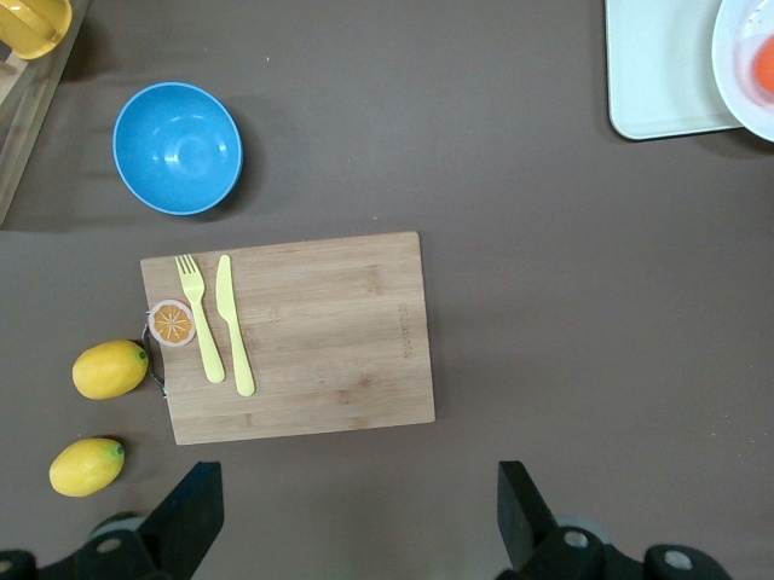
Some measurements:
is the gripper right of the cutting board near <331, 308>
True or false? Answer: True
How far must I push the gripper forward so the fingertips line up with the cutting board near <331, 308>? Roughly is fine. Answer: 16 in
